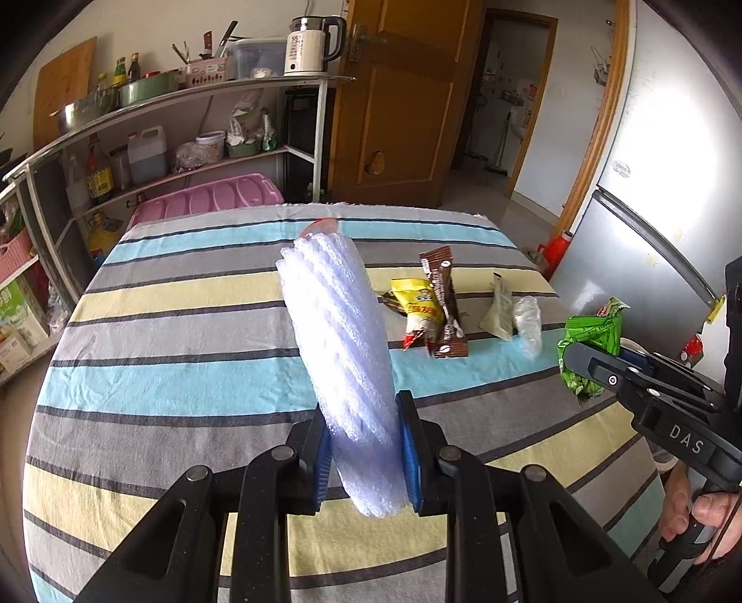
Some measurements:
Estimate the white foam fruit sleeve at (x=330, y=300)'s real width, not how big it looks in the image. Roughly is fine.
Answer: 3 centimeters wide.
Roughly how far is the white foam fruit sleeve at (x=330, y=300) from the brown wrapper at (x=452, y=344) in the actual scene? Roughly is fine.
Answer: ~14 centimeters
Which has the larger depth value, the brown wrapper at (x=452, y=344) or the white foam fruit sleeve at (x=330, y=300)?
Answer: The brown wrapper is farther.
